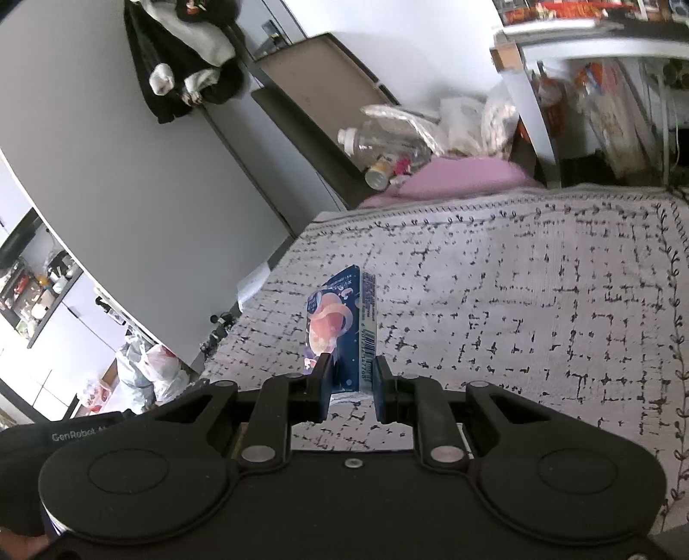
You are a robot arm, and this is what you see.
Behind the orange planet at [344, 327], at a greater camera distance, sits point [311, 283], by 15.5 inches.
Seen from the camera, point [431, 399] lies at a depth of 3.2 inches.
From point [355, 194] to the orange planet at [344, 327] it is 25.3 inches.
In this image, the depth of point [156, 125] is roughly 43.3 inches.
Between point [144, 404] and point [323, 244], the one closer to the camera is point [323, 244].
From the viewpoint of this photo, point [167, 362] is 49.0 inches away.
